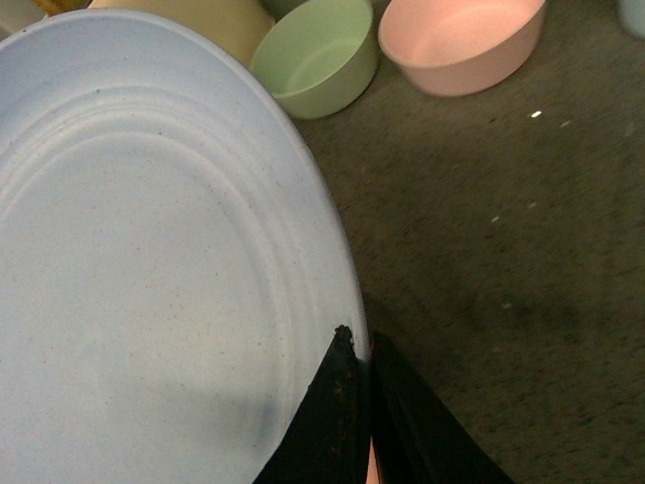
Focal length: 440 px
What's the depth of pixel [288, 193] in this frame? 11.4 centimetres
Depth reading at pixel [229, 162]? 12.7 centimetres
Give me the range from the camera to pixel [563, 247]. 24.8 centimetres
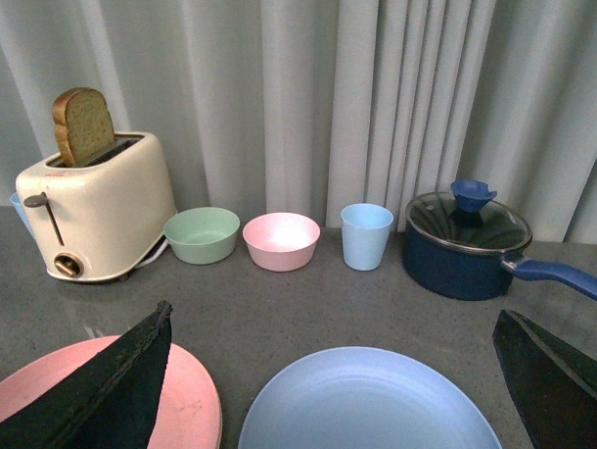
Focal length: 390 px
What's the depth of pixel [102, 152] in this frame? 57.4 centimetres
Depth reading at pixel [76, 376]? 7.1 centimetres
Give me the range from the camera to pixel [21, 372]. 37.6 centimetres
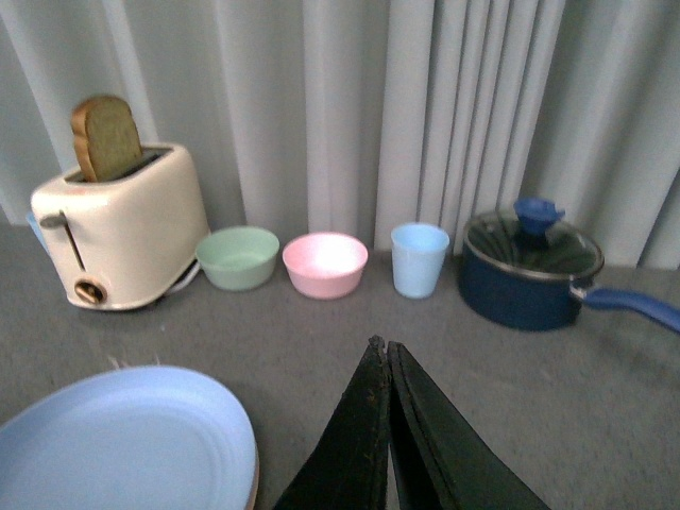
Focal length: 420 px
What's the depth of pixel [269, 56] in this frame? 56.4 centimetres
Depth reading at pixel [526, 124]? 55.3 centimetres
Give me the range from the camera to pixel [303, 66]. 57.2 centimetres
